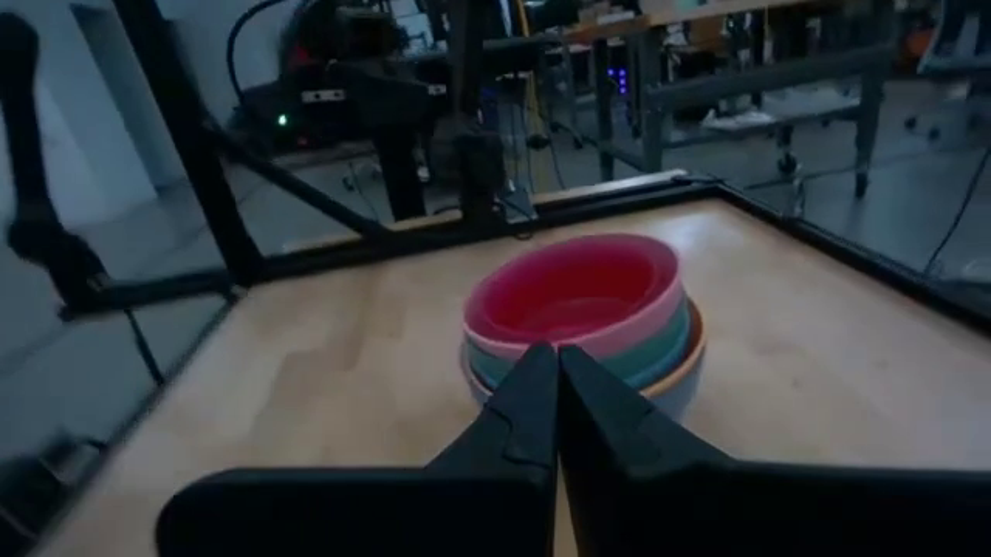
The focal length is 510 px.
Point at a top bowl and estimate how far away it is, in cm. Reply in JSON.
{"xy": [590, 293], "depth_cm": 39.4}
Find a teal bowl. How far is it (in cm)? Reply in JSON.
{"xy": [641, 364], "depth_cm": 29.6}
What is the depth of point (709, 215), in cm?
71.1
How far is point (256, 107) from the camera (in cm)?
51.5
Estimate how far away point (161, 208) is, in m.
4.339
